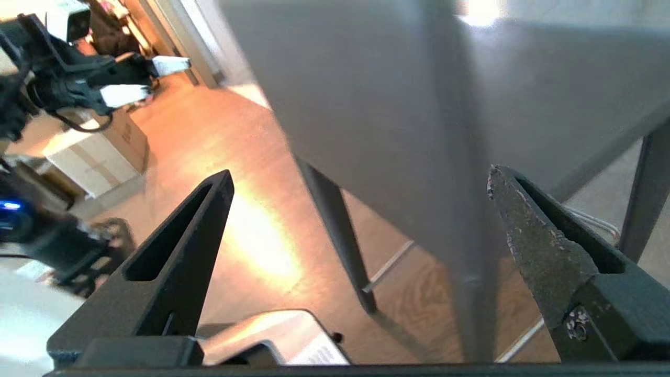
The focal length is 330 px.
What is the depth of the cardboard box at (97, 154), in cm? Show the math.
Real span: about 50.8 cm
Edges: (63, 173), (142, 131)
Apparent span = sqrt((142 - 63)^2 + (173 - 131)^2) = 89 px
Depth = focal length * real span / apparent span = 330 * 50.8 / 89 = 188.4 cm
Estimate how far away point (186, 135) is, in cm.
205.1
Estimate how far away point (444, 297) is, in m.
0.831
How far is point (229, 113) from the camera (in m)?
2.075
